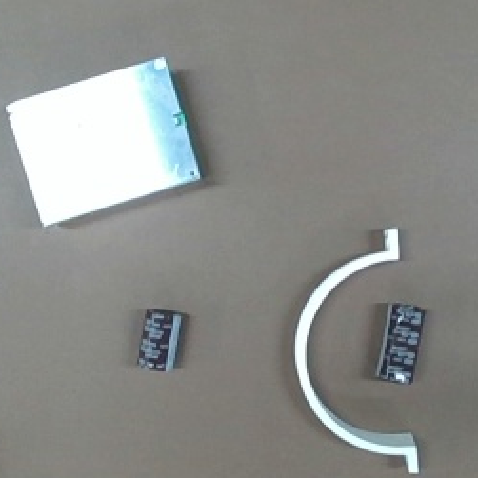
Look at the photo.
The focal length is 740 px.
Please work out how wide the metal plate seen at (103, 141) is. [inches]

Around 5.2 inches

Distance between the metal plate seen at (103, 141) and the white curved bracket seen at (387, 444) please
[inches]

Around 13.1 inches

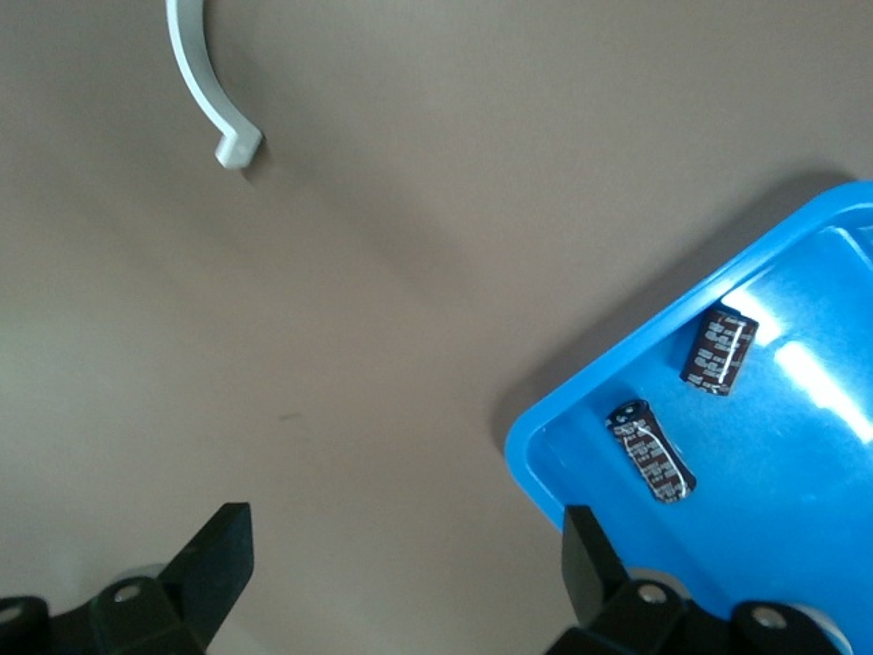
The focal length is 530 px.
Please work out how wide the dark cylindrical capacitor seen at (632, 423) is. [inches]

Around 0.9 inches

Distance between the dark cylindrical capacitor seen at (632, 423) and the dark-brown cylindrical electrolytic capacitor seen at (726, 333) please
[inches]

Around 2.9 inches

